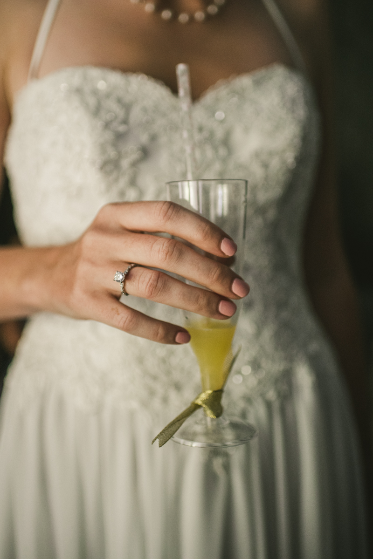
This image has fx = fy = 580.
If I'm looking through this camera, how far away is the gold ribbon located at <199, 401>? 382mm
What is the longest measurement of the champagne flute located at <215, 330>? 176mm
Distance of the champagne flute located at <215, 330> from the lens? 382mm
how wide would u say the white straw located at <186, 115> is 6mm
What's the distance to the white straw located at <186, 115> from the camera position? 421mm
